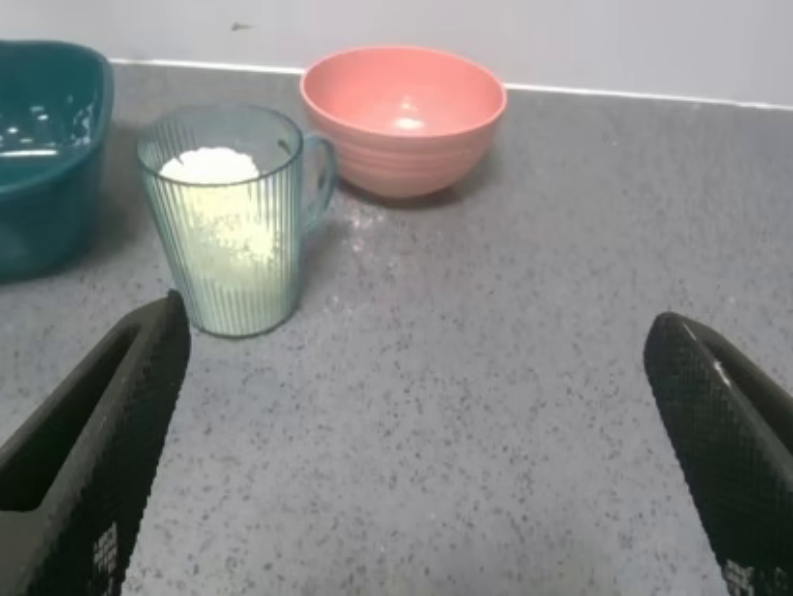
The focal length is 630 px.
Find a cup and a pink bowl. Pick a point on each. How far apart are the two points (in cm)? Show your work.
Cup: pixel (238, 225), depth ≈ 30.7 cm
Pink bowl: pixel (405, 105), depth ≈ 51.4 cm
Gap in the image plane ≈ 17.0 cm
Depth gap = 51.4 - 30.7 = 20.7 cm
Total distance = √(gap in the image plane² + depth gap²) = √(17.0² + 20.7²) = 26.8 cm
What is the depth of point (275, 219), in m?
0.318
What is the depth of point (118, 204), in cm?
46.1
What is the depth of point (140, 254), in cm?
42.1
